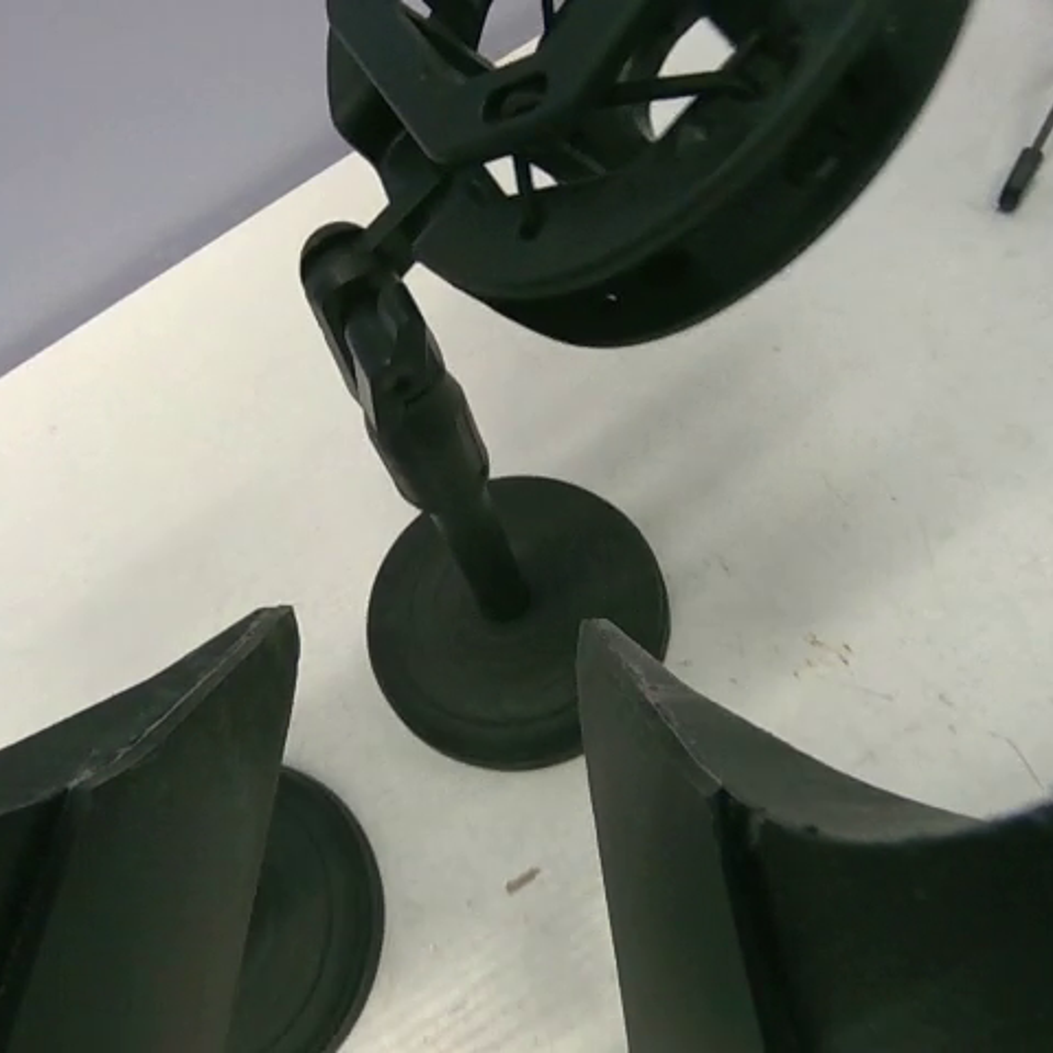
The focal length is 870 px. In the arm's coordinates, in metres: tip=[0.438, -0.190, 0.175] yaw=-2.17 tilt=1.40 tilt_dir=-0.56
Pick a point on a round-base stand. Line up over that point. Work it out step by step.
Round-base stand: at (481, 689)
Going straight down, the gripper lands at: (562, 818)
Error right in the image: about -0.024 m
Error up in the image: about 0.041 m
Image right, in the arm's axes = (cos(yaw), sin(yaw)) = (cos(-2.17), sin(-2.17)) = (-0.564, -0.826)
Image up, in the arm's axes = (-sin(yaw), cos(yaw)) = (0.826, -0.564)
Move = error right * image right + error up * image up = -0.024 * (-0.564, -0.826) + 0.041 * (0.826, -0.564) = (0.047, -0.003) m
Goal = tip + move = (0.438, -0.190) + (0.047, -0.003) = (0.485, -0.193) m
Distance to move = sqrt(0.047^2 + (-0.003)^2) = 0.047 m
Lined up already (within 0.02 m)? 0.047 >= 0.02, so no
